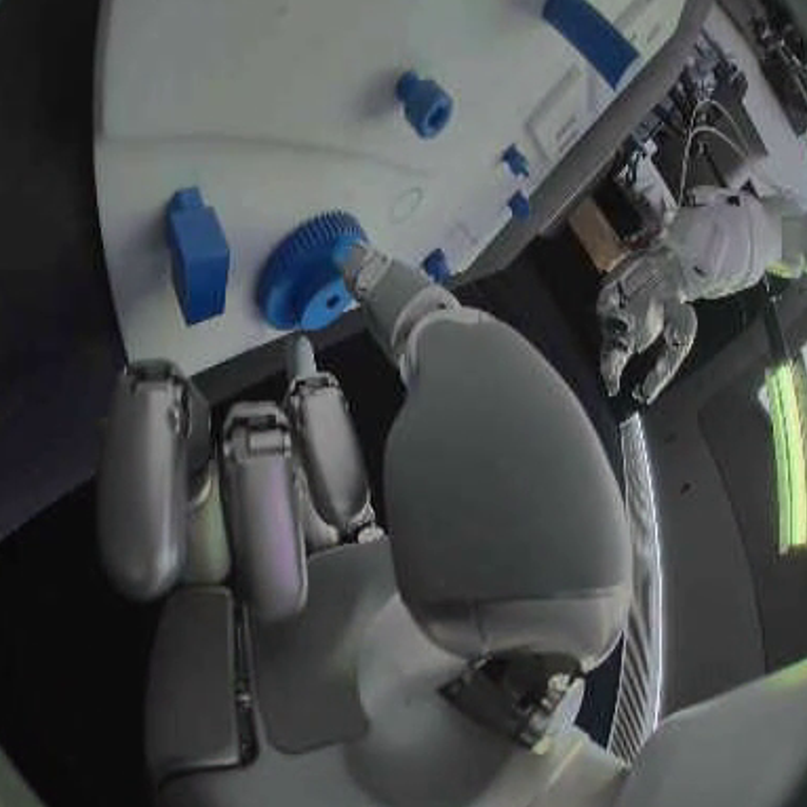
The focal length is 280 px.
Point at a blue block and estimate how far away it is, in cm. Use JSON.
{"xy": [199, 249], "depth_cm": 5.9}
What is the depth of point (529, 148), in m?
0.193
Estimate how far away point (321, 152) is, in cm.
9.0
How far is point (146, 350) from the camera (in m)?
0.098
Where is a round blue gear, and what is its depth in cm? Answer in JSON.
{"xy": [300, 285], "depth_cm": 12.2}
